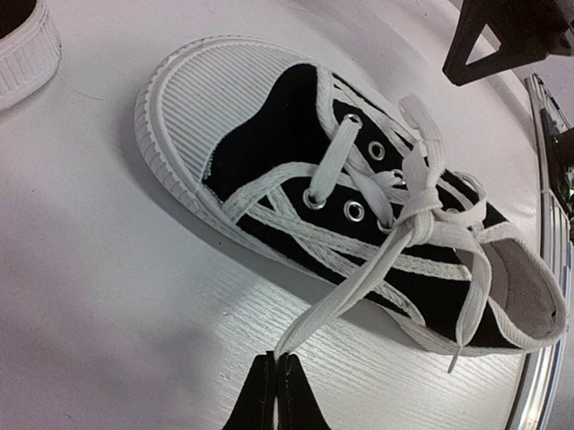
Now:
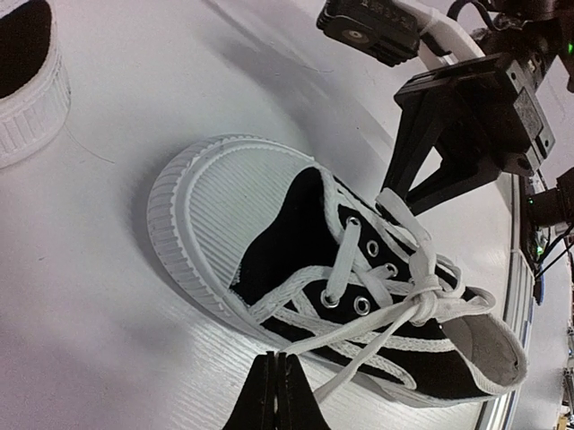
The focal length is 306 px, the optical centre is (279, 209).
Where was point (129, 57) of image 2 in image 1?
[116, 14]
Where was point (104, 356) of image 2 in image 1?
[89, 283]
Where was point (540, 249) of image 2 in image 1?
[572, 192]
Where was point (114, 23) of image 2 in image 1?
out of view
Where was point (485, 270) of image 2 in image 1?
[516, 212]
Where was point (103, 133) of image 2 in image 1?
[93, 76]
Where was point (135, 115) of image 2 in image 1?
[123, 57]
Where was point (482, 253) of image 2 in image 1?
[510, 189]
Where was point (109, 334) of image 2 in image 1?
[95, 259]
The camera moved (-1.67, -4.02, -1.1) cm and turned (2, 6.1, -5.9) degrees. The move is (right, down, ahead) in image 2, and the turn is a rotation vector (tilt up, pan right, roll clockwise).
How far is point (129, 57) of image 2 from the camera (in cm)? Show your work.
In image 1: (116, 14)
Lens distortion: too large to triangulate
Depth ≈ 15.5 cm
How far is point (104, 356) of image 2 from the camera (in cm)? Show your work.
In image 1: (89, 283)
Lens distortion: too large to triangulate
Depth ≈ 11.2 cm
